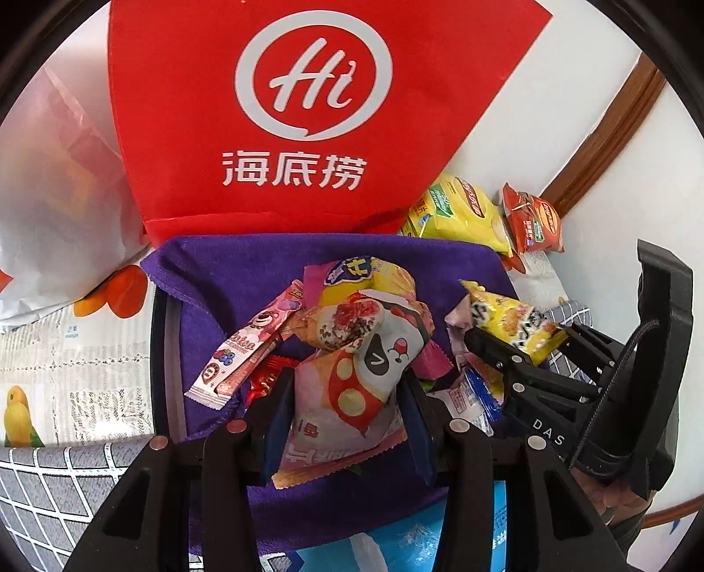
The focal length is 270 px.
Give the depth of the spot at pixel column 318, row 374 relative to the camera.
0.096 metres.

Any idea how far the spot at pixel column 170, row 299 is from the spot at pixel column 436, row 132?
0.218 metres.

Could you work out the distance between the spot at pixel column 387, row 185 and the spot at pixel column 537, row 140?
0.379 metres.

Guess how far the spot at pixel column 537, row 140 is from the lens.
0.314 metres.

Please determine whether the spot at pixel column 387, row 185 is closer to the camera than the spot at pixel column 396, row 330. Return a boolean.
False

How far is the spot at pixel column 318, row 374 to the spot at pixel column 396, row 330?
0.034 metres.

Tell me how far into the scene the spot at pixel column 320, row 102 sits, measured from the camera.
0.118 metres.

So how far away from us is the spot at pixel column 170, row 299 in this picture?
0.165 metres.

